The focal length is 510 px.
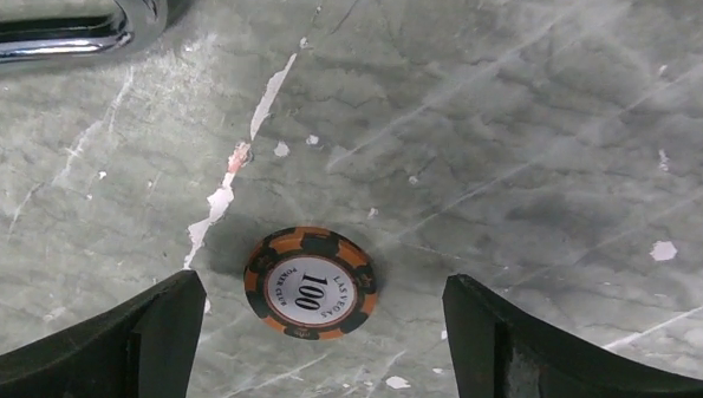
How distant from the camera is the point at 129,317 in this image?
0.337 feet

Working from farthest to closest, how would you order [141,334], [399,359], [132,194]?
[399,359], [132,194], [141,334]

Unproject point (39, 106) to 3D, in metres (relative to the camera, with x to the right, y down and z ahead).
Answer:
(-0.082, -0.024, 0.133)

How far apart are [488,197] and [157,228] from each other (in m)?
0.096

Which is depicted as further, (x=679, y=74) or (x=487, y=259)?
(x=487, y=259)

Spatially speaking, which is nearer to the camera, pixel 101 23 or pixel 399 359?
pixel 101 23

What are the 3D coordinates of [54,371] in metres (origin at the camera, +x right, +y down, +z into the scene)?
(-0.044, 0.026, 0.074)

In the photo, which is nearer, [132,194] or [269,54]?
[269,54]

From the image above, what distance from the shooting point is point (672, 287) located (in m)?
0.153

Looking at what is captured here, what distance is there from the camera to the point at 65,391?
0.243 feet

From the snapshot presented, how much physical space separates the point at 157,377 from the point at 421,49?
95 millimetres

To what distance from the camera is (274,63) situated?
0.408 feet

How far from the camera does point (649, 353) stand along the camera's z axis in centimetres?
16.7

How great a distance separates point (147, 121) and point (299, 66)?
0.043 metres

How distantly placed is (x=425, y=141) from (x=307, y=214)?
0.128 ft

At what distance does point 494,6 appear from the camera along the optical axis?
0.116 metres

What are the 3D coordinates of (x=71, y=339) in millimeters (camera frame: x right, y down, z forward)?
(-51, 26, 91)

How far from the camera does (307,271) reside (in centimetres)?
14.8

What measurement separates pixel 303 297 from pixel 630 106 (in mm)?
101

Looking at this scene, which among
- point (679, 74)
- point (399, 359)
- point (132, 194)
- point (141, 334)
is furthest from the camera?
point (399, 359)

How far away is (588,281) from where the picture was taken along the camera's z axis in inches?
6.03

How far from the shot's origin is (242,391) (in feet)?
0.612
